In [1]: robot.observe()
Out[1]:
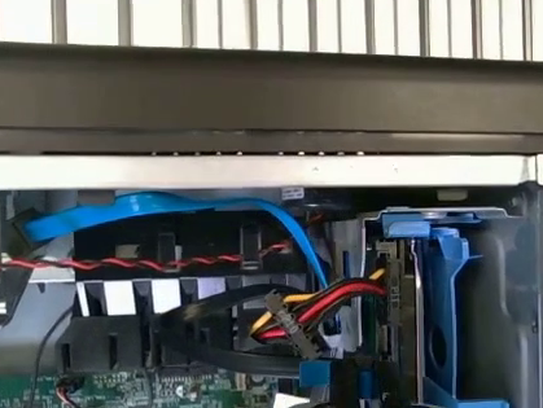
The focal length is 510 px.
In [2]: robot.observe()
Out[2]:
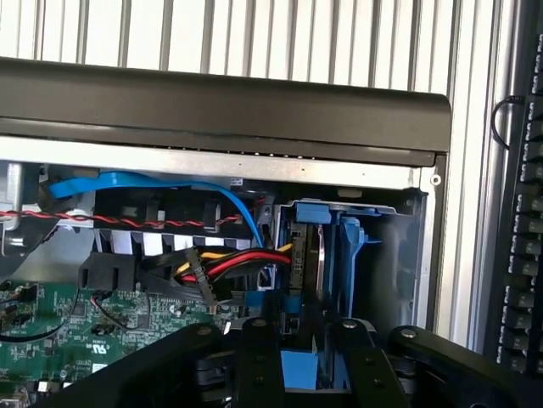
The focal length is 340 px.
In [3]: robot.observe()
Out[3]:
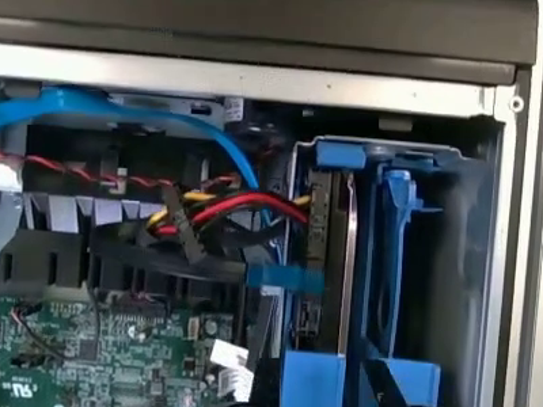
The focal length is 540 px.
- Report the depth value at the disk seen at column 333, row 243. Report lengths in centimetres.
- 19.2 cm.
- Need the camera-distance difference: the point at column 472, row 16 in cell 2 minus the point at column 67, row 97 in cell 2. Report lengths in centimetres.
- 18.1 cm.
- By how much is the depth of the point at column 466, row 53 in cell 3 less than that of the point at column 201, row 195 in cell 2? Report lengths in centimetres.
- 4.4 cm.
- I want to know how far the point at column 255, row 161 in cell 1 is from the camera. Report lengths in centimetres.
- 17.4 cm.
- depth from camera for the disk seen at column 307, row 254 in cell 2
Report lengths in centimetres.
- 17.2 cm.
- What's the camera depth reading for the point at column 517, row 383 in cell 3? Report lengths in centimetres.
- 34.6 cm.
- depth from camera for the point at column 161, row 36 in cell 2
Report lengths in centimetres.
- 32.4 cm.
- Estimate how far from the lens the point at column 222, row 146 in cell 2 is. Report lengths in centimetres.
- 15.2 cm.
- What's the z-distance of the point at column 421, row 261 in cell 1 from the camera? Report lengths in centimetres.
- 22.9 cm.
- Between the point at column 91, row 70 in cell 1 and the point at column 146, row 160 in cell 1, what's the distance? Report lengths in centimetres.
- 3.3 cm.
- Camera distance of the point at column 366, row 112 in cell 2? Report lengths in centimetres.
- 15.2 cm.
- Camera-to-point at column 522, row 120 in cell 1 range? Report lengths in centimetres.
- 18.0 cm.
